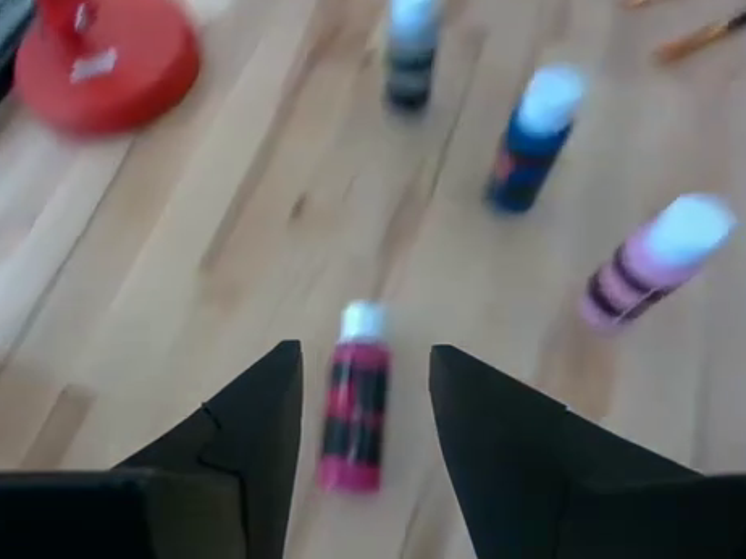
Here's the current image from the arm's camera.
the blue bottle seen at (535, 138)_width: 0.030 m
the blue bottle seen at (535, 138) / the pink paint bottle seen at (661, 257) distance: 0.087 m
